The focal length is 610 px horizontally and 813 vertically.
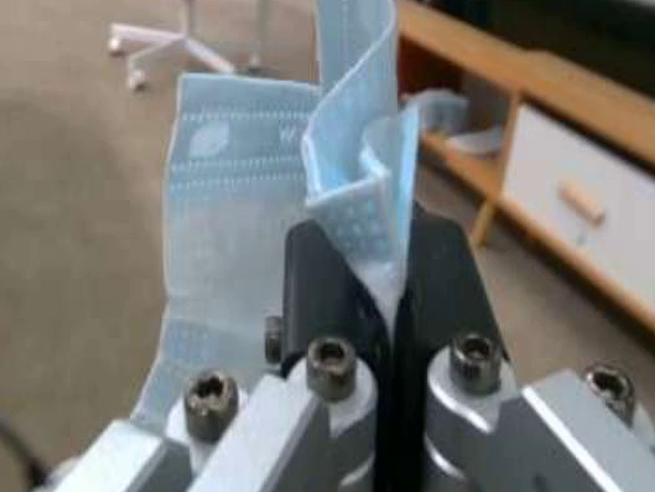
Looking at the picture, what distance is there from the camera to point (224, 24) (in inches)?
125.53

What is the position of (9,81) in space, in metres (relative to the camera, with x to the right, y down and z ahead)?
(-1.134, -0.441, 2.092)

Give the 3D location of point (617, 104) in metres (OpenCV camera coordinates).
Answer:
(0.690, -0.254, 1.445)

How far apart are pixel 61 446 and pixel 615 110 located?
1.269 meters

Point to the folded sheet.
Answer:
(259, 198)

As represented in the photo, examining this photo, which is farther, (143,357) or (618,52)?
(618,52)

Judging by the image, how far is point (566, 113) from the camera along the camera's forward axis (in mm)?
1437

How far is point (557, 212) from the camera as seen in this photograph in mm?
1420

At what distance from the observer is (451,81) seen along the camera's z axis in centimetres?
197.3

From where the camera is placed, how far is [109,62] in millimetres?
2401

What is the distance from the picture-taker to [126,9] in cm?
311.2

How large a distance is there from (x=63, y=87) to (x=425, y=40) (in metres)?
1.277

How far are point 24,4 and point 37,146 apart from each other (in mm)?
1510

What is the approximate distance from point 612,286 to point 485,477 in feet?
4.418

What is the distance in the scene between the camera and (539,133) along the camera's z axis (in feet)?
4.806

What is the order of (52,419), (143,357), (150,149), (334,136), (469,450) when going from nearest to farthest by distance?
(469,450), (334,136), (52,419), (143,357), (150,149)

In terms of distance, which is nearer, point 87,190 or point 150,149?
point 87,190

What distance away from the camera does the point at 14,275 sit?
126.4 centimetres
